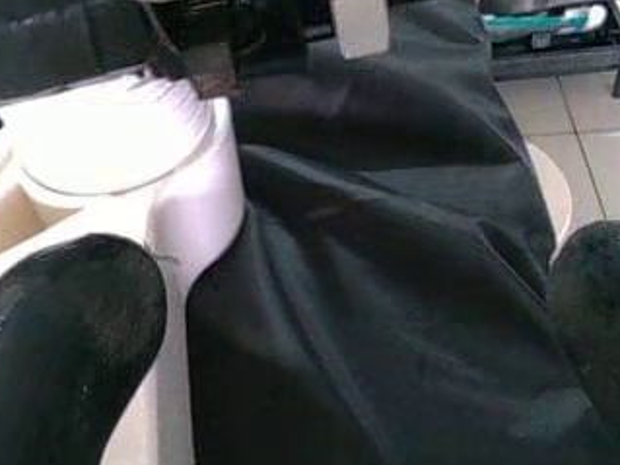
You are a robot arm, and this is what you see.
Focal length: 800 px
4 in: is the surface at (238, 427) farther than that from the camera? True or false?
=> true
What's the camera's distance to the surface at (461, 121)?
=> 9.2 in
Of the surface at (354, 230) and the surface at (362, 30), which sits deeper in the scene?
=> the surface at (354, 230)
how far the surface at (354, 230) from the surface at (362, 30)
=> 3.3 in
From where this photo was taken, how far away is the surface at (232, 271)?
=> 8.1 in
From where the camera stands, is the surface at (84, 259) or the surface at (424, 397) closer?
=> the surface at (84, 259)
